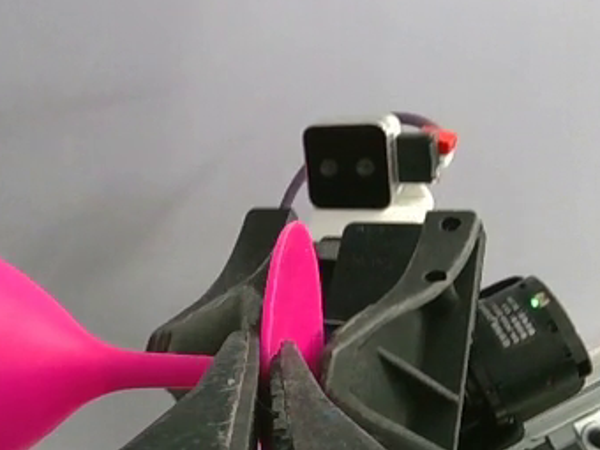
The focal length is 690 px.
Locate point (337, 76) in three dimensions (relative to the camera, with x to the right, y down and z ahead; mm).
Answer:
(31, -121, 577)

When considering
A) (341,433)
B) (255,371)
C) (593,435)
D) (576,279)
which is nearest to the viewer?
(341,433)

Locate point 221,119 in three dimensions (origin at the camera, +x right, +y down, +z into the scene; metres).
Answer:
(-0.066, -0.088, 0.578)

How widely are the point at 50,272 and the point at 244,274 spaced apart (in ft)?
1.311

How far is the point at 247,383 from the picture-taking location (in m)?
0.109

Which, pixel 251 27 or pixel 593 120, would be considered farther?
pixel 593 120

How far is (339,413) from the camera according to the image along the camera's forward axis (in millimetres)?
96

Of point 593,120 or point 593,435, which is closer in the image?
point 593,120

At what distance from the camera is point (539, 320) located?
33.2cm

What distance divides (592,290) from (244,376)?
673 millimetres

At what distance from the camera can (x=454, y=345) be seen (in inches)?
10.02

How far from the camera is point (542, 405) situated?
34.5 centimetres

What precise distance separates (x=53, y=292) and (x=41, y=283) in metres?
0.014

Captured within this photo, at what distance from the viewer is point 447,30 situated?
0.576 m

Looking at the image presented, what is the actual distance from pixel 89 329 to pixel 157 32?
0.284m

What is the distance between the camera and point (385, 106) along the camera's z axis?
1.955 ft

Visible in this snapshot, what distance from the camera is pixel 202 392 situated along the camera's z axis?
10.3 cm

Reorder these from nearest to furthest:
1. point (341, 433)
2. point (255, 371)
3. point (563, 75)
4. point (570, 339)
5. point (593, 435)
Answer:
point (341, 433) < point (255, 371) < point (570, 339) < point (563, 75) < point (593, 435)

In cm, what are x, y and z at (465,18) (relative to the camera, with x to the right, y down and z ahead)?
(13.4, -16.7, 57.4)

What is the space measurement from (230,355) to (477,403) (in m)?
0.246

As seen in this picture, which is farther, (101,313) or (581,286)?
(581,286)

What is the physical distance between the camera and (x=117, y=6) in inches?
20.92

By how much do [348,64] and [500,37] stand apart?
0.129m
